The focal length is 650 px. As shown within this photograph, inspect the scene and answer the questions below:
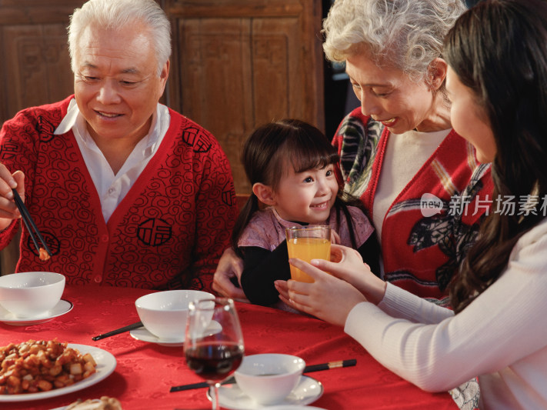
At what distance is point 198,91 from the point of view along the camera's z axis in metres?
3.61

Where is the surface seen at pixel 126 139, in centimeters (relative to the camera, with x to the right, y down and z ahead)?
(-49, -22, 216)

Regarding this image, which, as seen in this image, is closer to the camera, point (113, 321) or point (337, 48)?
point (113, 321)

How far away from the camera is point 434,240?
5.95 ft

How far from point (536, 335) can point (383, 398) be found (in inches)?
10.8

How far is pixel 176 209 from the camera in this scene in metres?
2.12

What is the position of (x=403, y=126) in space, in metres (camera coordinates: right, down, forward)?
(0.37, -0.23, 1.86)

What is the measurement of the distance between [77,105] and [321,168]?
83 cm

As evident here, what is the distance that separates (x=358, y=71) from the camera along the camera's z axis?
5.93 ft

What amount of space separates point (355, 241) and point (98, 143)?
36.1 inches

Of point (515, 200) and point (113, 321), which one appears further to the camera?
point (113, 321)

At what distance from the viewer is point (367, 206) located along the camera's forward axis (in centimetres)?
201

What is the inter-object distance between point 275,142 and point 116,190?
0.55 meters

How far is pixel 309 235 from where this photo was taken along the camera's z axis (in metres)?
1.57

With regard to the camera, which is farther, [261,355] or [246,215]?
[246,215]

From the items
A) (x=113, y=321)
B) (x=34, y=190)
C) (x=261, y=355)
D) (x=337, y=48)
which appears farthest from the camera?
(x=34, y=190)

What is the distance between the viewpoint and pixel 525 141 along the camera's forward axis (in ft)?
3.73

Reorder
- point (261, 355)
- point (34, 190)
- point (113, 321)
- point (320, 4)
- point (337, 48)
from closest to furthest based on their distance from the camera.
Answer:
point (261, 355) → point (113, 321) → point (337, 48) → point (34, 190) → point (320, 4)

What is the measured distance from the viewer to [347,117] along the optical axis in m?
2.19

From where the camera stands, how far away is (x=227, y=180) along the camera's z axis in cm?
221

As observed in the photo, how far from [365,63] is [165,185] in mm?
759

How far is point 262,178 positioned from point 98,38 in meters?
0.64

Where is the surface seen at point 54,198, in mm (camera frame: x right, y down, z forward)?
(-706, -20, 2106)
